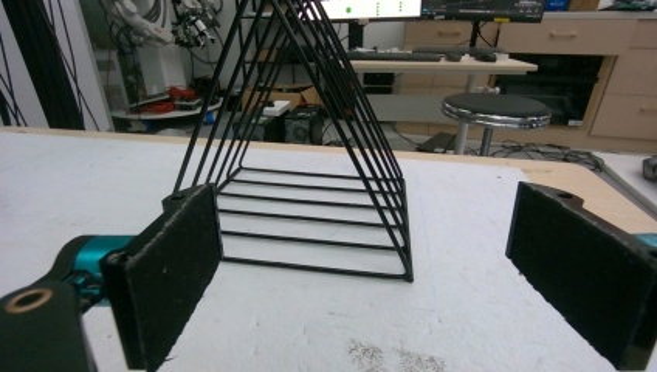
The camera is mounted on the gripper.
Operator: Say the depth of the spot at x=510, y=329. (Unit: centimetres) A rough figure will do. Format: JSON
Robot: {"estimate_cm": 20}
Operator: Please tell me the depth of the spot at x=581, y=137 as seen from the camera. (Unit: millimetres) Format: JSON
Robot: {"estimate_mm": 2241}
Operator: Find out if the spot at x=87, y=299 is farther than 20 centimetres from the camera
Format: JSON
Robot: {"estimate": false}
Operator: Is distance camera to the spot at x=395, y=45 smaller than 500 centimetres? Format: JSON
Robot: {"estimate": true}
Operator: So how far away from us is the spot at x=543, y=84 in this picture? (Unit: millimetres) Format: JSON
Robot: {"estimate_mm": 2204}
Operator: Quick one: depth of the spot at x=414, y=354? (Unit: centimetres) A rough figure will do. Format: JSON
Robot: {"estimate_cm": 18}
